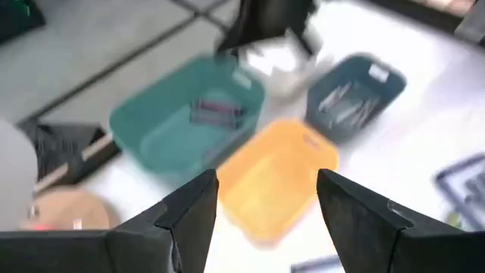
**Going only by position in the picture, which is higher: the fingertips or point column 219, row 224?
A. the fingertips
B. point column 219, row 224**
A.

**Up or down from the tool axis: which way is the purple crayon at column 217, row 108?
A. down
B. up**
A.

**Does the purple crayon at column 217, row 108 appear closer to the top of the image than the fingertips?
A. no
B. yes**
B.

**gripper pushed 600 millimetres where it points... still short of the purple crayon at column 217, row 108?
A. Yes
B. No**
B.

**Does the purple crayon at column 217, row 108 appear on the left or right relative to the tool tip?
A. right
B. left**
B.

